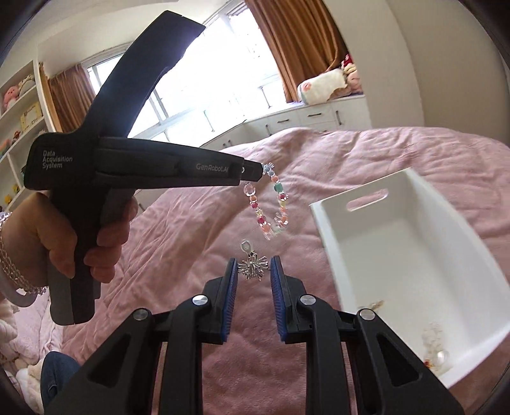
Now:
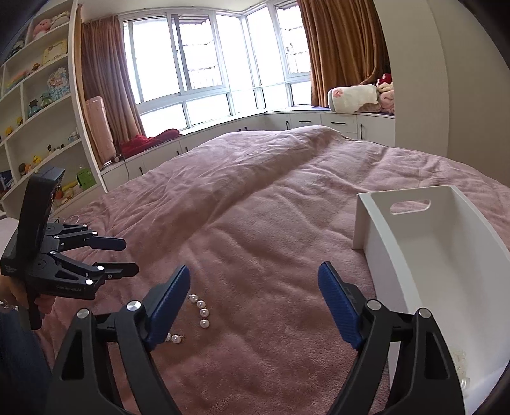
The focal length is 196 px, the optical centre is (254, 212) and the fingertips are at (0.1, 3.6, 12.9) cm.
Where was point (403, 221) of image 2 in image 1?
[364, 214]
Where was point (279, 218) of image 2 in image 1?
[259, 233]
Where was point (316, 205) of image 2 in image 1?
[290, 214]
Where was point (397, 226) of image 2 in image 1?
[357, 220]
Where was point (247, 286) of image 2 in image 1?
[240, 295]
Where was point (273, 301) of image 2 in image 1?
[260, 303]
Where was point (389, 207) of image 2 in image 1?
[344, 206]
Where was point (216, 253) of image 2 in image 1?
[214, 274]
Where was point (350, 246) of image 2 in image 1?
[321, 245]
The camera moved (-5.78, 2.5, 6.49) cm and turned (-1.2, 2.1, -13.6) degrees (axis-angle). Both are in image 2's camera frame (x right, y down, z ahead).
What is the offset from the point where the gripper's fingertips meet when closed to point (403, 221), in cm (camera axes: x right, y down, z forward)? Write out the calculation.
In image 1: (364, 214)
Lens distortion: too large to triangulate
Estimated depth: about 23.3 cm
Right of the camera: about 22.5 cm
Down from the camera: about 1.3 cm
Offset = (right, down, depth) - fingertips = (22.5, 1.3, 23.3) - (0.1, 3.6, 12.9) = (22.4, -2.3, 10.4) cm
Is that point where the fingertips would close? no
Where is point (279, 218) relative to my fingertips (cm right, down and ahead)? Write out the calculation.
In image 1: (259, 233)
Lens distortion: small
Without the rotation = (259, 233) rotated by (1.2, -2.1, 13.6) degrees = (247, 229)
Shift in x = 247 - 279 = -32 px
Pixels from centre = 247 - 254 = -7 px
Depth = (focal length * move right - pixels from centre * move ahead) / shift = (196 * (-5.78) - (-7) * 6.49) / (-32) = (-1132.88 - (-45.43)) / (-32) = -1087.45 / (-32) = 34.0 cm
Right of the camera = (x - centre x) * depth / focal length = (279 - 254) * 34.0 / 196 = 4.3 cm
Down from the camera = (y - centre y) * depth / focal length = (218 - 212) * 34.0 / 196 = 1.0 cm
Offset = (right, down, depth) - fingertips = (4.3, 1.0, 34.0) - (0.1, 3.6, 12.9) = (4.2, -2.6, 21.1) cm
Is that point where the fingertips would close? no
